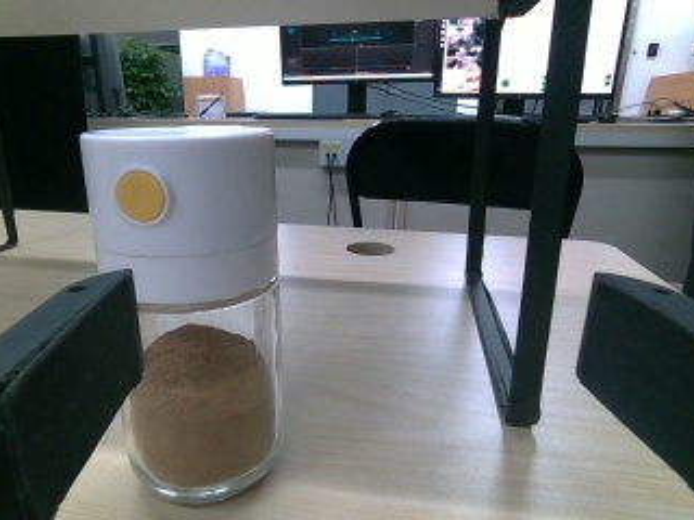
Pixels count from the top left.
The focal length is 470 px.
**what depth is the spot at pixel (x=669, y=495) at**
0.18 m

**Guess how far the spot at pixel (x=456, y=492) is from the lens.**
0.18 m

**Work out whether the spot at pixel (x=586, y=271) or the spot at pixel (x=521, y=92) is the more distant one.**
the spot at pixel (x=521, y=92)

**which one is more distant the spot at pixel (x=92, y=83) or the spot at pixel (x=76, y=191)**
the spot at pixel (x=92, y=83)

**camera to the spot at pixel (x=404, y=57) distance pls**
1.79 m

